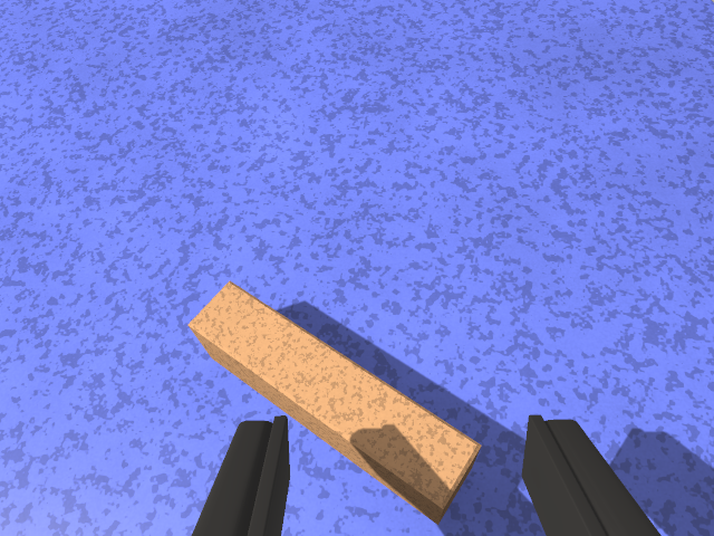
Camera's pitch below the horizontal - 57°
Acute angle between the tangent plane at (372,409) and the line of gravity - 90°
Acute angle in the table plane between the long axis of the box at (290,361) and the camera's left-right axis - 36°
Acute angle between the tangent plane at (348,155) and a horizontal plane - 0°
